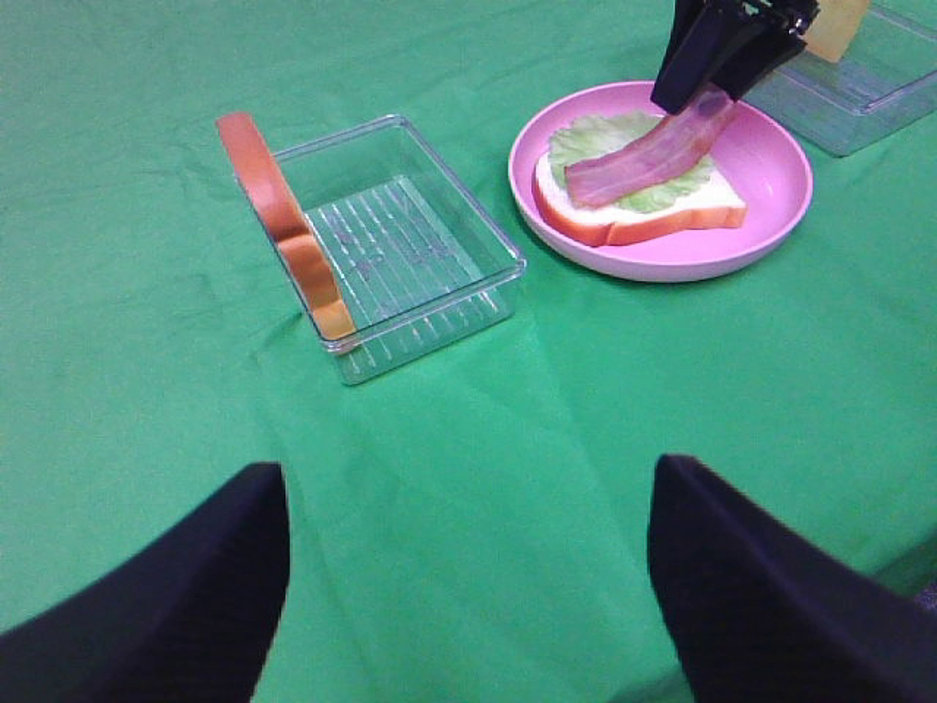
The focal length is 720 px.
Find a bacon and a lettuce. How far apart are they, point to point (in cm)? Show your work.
Bacon: pixel (684, 135), depth ≈ 51.6 cm
Lettuce: pixel (593, 135), depth ≈ 55.3 cm
Difference in the image plane ≈ 5.8 cm
Depth difference = 55.3 - 51.6 = 3.7 cm
Total distance = √(difference in the image plane² + depth difference²) = √(5.8² + 3.7²) = 6.9 cm
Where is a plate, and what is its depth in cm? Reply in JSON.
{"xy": [759, 157], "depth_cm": 54.4}
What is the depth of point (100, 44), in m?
0.744
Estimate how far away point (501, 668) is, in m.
0.334
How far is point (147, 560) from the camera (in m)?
0.086
